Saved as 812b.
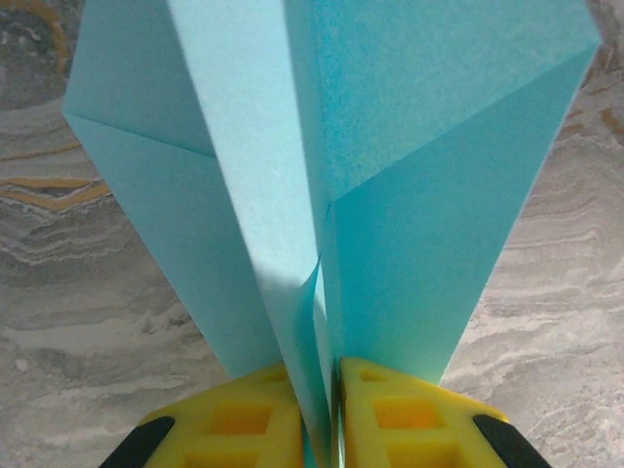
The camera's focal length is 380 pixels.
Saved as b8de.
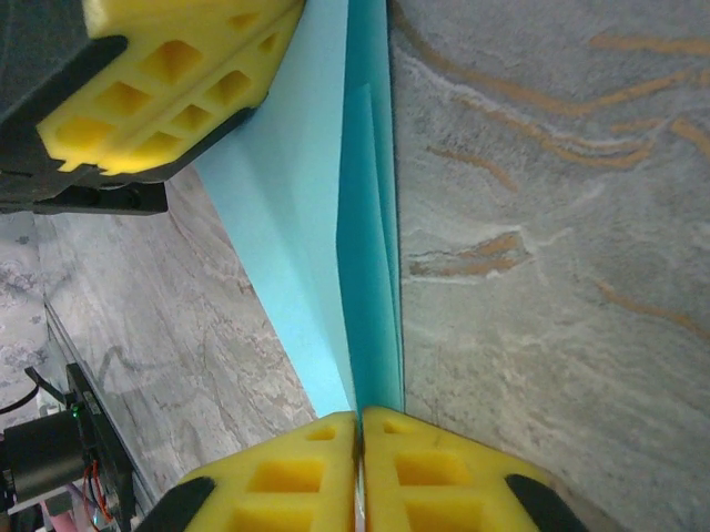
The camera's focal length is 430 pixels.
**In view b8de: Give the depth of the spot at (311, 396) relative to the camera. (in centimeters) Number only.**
11.5

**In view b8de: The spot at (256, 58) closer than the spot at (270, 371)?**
Yes

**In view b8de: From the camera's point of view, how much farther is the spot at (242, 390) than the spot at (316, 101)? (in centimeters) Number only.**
5.8

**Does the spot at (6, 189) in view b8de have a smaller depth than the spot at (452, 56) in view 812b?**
No

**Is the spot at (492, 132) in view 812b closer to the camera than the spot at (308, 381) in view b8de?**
Yes

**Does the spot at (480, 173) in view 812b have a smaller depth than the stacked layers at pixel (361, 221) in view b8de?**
Yes

